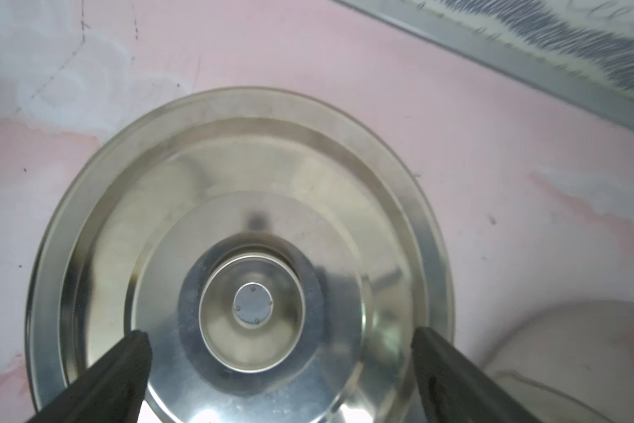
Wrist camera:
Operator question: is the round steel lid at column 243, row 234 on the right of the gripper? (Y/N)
N
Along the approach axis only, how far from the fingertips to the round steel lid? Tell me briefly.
8.1 centimetres.
